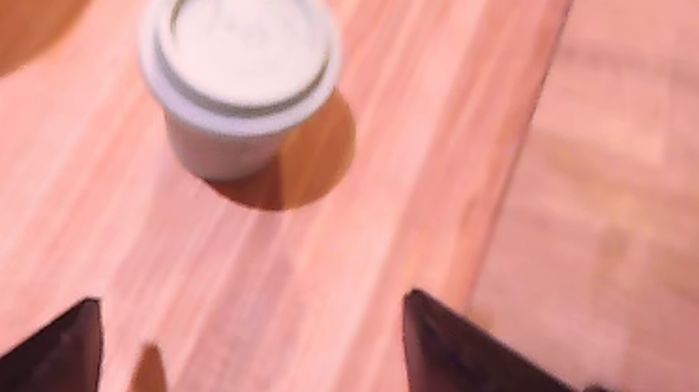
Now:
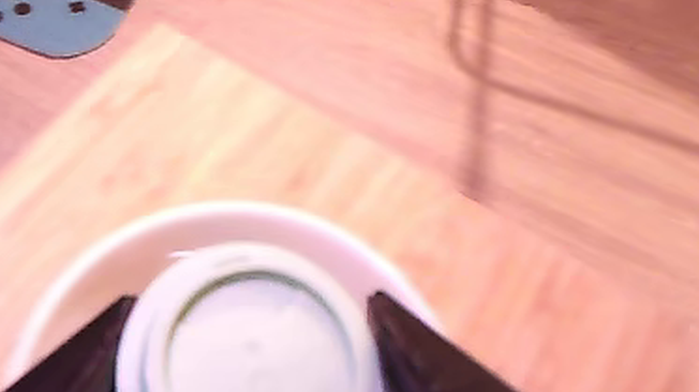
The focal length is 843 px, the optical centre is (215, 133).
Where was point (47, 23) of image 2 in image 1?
out of view
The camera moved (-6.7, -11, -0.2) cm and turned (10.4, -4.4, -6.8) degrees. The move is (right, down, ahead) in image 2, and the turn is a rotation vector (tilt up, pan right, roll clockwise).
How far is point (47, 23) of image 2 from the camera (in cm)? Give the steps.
Same point in image 1: out of view, so can't triangulate
Depth ≈ 122.2 cm
